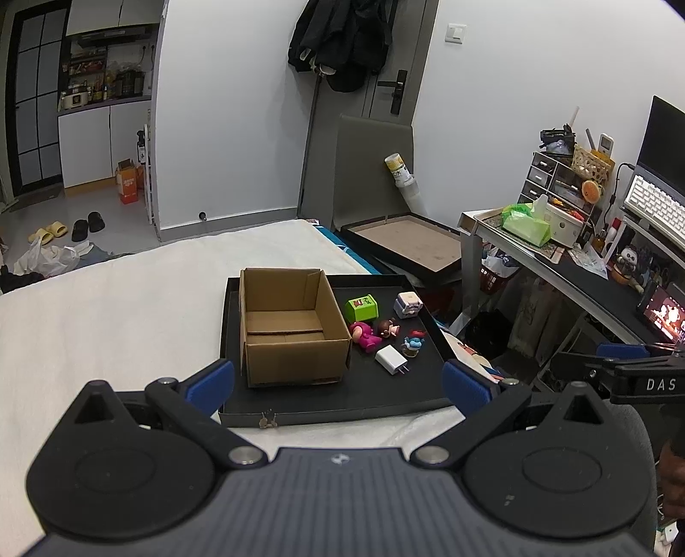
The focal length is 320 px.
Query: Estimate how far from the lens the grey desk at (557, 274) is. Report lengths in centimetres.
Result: 50.0
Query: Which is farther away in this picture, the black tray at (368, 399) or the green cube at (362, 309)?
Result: green cube
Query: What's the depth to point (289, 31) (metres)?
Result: 1.341
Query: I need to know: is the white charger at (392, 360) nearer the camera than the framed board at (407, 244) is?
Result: yes
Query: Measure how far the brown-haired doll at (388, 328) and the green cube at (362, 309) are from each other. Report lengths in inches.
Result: 2.5
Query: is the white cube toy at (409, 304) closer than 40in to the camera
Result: yes
